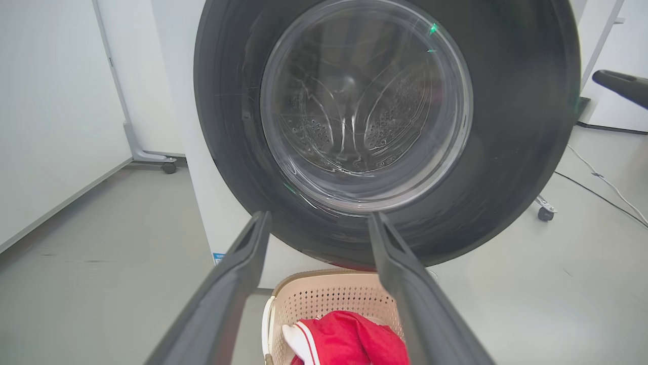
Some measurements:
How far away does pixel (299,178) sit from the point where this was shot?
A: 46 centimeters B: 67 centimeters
A

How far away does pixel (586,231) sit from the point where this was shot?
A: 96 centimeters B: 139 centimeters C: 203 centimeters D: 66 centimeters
A

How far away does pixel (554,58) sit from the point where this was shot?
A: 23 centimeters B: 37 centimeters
A

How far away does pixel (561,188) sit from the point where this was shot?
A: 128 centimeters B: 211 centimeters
A

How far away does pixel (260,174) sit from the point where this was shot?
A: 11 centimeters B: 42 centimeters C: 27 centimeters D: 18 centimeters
B

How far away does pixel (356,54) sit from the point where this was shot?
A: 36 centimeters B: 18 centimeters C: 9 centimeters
A

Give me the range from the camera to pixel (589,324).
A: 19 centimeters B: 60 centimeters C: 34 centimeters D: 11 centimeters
B

